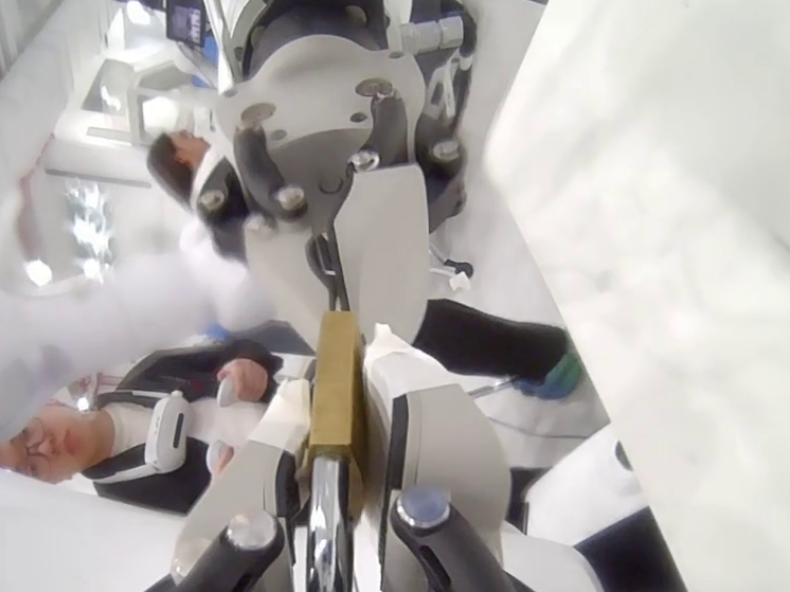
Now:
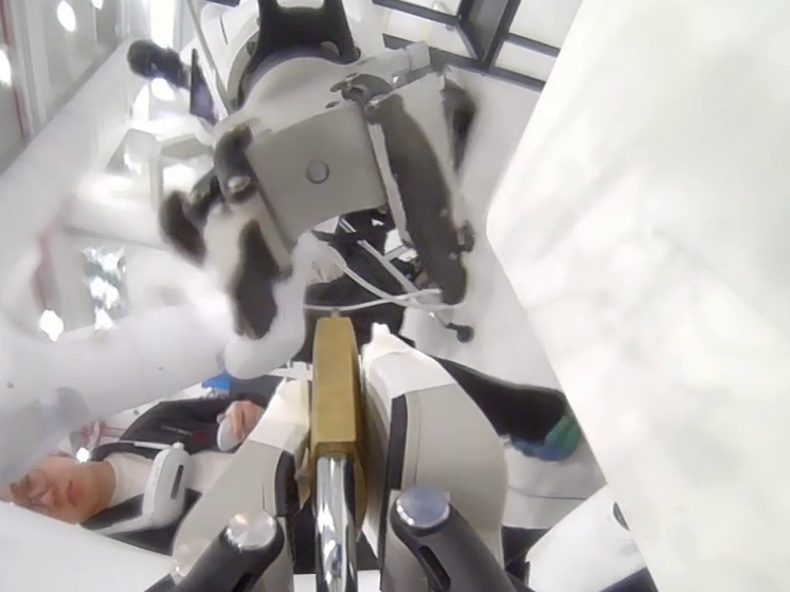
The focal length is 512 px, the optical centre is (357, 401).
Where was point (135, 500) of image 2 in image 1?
[136, 449]
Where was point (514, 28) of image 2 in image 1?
out of view
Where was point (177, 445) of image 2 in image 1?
[175, 393]
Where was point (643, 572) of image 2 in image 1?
[645, 511]
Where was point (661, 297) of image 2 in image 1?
[677, 233]
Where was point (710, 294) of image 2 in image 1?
[731, 231]
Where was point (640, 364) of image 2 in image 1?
[651, 307]
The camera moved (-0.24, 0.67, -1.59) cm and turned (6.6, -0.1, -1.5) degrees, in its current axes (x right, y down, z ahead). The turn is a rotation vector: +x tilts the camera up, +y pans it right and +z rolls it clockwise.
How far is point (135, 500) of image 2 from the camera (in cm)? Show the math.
Same point in image 1: (136, 449)
Lens distortion: small
Without the rotation = (136, 449) rotated by (-6.6, 0.1, 1.5) degrees = (131, 503)
Disparity in x = 131 - 135 = -4 px, too small to triangulate
Estimated depth ≈ 101.6 cm
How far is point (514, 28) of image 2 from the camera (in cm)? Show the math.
Same point in image 1: out of view, so can't triangulate
Estimated depth ≈ 122.9 cm
